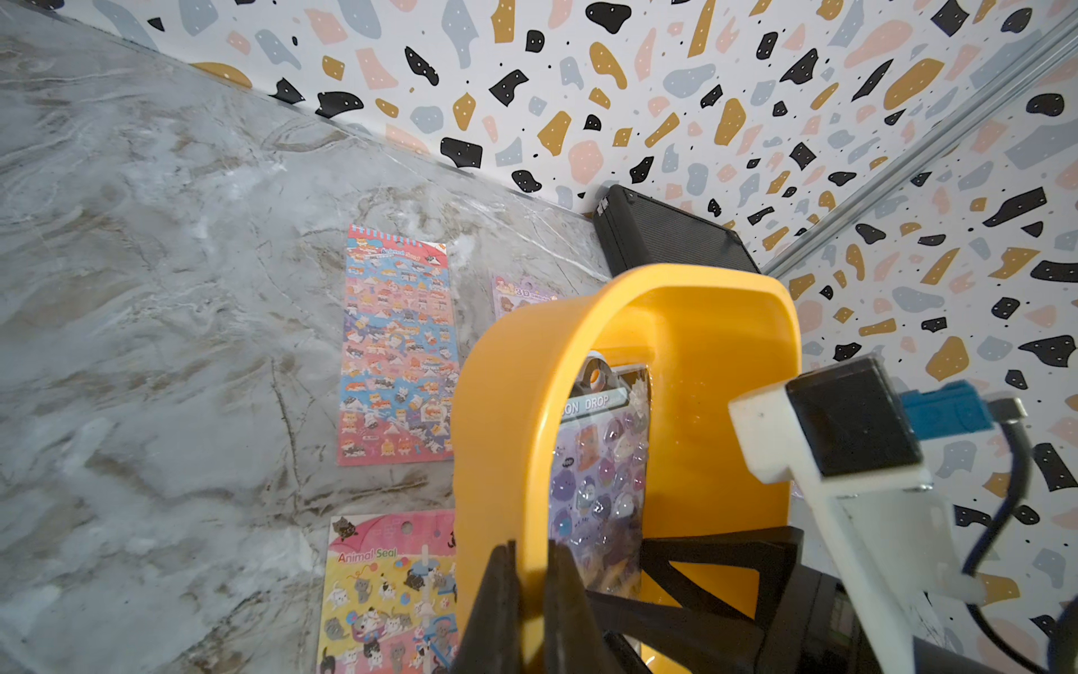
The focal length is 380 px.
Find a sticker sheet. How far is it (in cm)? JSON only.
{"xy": [398, 352], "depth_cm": 31.2}
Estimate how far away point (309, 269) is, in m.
0.31
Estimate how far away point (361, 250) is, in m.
0.34
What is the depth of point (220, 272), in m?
0.28
